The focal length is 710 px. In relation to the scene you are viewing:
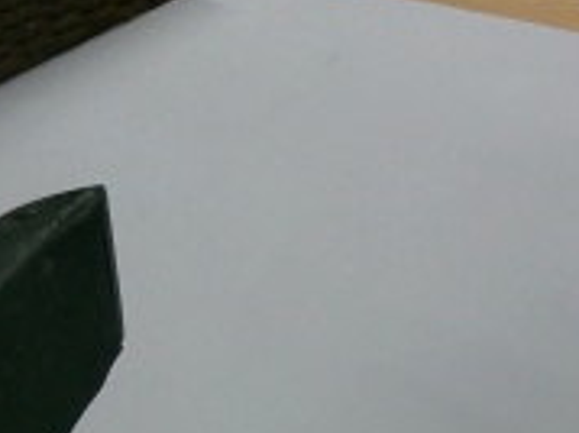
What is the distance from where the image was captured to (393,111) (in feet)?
1.292

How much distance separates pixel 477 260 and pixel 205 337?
0.384ft

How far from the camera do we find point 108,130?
0.434 meters

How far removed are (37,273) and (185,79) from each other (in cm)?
40.3

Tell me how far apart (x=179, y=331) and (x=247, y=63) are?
226 mm

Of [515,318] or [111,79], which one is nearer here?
[515,318]

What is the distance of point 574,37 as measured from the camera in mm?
419

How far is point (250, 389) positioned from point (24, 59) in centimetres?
33.6

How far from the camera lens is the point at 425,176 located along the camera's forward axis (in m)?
0.346

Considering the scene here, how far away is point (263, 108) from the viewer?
1.383 feet

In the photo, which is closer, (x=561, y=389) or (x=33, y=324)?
(x=33, y=324)

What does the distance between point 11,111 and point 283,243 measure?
0.240 meters

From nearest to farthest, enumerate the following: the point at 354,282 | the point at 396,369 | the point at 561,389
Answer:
the point at 561,389, the point at 396,369, the point at 354,282

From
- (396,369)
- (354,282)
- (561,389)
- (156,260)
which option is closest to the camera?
(561,389)

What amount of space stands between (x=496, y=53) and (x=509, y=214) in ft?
0.500

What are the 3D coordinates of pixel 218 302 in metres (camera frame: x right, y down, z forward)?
(-0.028, 0.036, 0.309)

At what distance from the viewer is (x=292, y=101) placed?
1.384 feet

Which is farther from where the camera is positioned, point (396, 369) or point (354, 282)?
point (354, 282)

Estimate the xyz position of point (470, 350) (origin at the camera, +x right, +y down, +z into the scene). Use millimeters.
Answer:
(69, 51, 263)

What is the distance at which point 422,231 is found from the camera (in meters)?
0.316

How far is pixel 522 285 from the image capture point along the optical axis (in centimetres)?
28.1

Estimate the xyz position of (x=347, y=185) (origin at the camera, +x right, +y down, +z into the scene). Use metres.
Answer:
(0.030, -0.016, 0.352)

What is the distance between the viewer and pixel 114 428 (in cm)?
27.1
